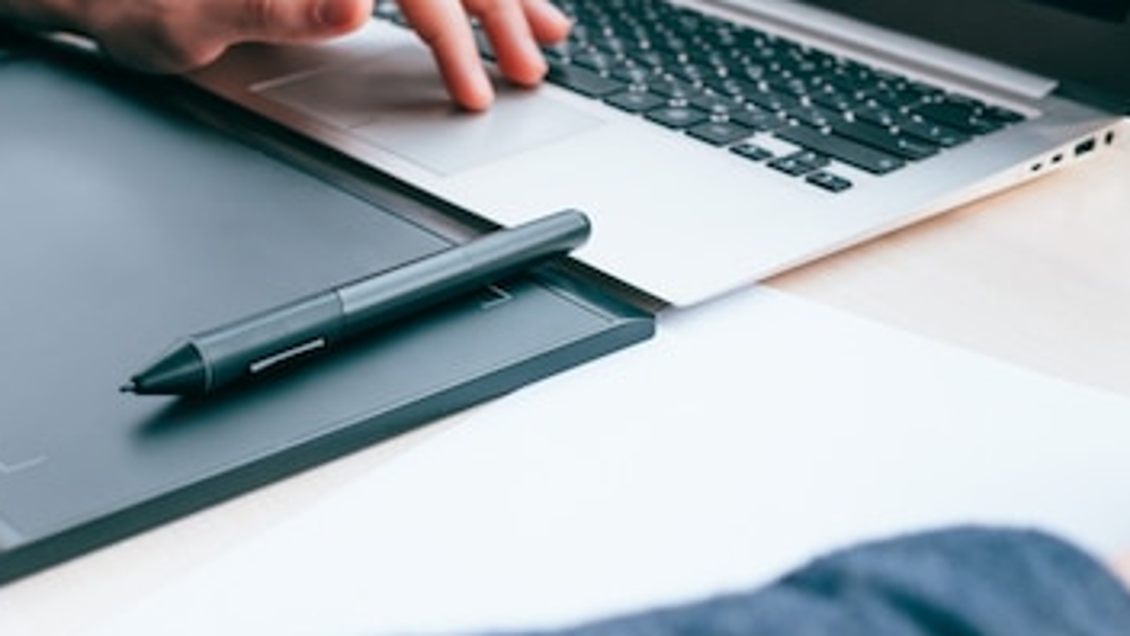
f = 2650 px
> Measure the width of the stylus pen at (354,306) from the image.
1.4 centimetres.
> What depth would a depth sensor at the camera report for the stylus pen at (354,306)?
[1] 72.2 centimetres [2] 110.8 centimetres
1
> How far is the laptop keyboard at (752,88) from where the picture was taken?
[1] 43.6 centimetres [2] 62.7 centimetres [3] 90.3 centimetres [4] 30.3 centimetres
3
